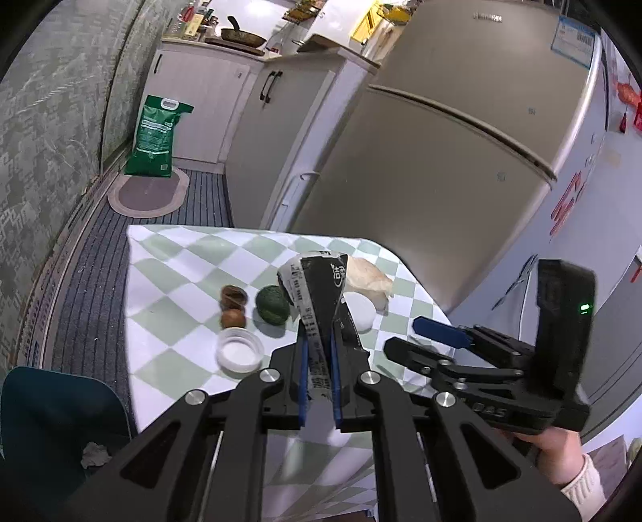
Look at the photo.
1. Give the pixel coordinates of the green-and-white checked table. If something is missing from the image, reply "skip".
(x=180, y=257)
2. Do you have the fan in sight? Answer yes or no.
no
3. What's the depth of the fridge at (x=441, y=161) in this frame? If something is missing from the image, reply "skip".
277 mm
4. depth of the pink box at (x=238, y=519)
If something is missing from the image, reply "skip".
skip
